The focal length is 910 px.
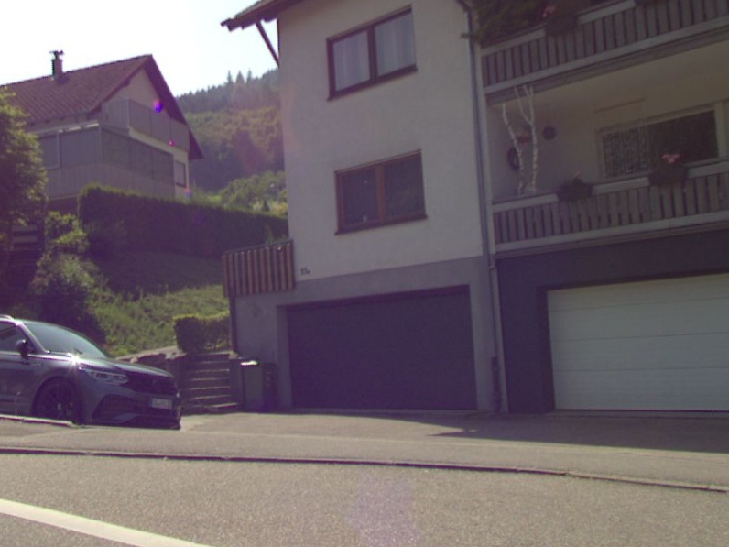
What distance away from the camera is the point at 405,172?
60.1 feet

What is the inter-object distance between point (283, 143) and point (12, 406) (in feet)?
33.8

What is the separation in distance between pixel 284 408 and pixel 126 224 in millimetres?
15372

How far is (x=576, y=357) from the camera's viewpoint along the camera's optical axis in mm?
15892

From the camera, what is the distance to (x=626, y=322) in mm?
15388

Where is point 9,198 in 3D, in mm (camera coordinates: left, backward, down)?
(10949, -26981, -2260)

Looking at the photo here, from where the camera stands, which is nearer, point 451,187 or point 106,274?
point 451,187

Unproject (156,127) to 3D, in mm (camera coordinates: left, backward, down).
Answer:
(9568, -41064, -6500)

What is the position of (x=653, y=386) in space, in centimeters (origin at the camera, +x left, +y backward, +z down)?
(-437, -1509, 169)

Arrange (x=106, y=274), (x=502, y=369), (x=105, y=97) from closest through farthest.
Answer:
1. (x=502, y=369)
2. (x=106, y=274)
3. (x=105, y=97)

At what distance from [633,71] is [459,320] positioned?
16.7 feet

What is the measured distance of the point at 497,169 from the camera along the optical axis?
16.8 metres

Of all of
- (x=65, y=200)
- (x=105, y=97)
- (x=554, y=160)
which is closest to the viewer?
(x=554, y=160)

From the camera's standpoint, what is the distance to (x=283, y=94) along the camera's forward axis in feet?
65.5

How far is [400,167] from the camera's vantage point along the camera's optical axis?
18.5 meters

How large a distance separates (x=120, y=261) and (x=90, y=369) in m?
21.7

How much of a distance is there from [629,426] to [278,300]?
27.4 feet

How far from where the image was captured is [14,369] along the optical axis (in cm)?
1114

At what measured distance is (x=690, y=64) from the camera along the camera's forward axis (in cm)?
1523

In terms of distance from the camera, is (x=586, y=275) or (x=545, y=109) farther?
(x=545, y=109)

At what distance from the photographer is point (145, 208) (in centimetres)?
3390

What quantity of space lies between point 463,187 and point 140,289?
53.2ft

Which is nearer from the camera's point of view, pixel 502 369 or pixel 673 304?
pixel 673 304
